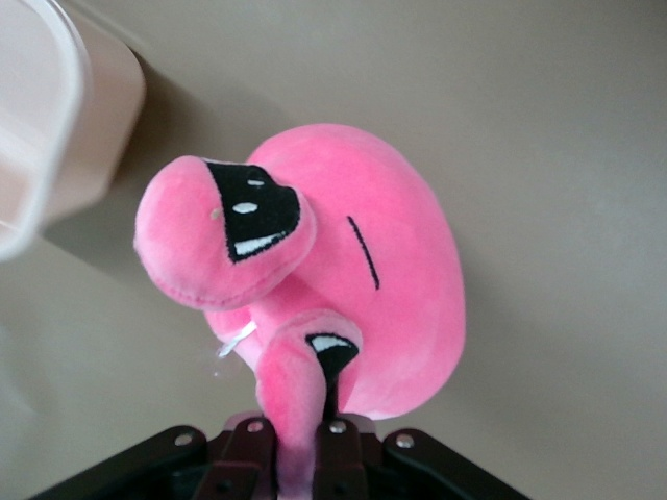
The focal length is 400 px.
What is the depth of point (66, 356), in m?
0.560
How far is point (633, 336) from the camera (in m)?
0.471
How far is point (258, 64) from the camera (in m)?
0.417
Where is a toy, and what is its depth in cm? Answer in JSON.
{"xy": [311, 250], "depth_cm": 15.7}
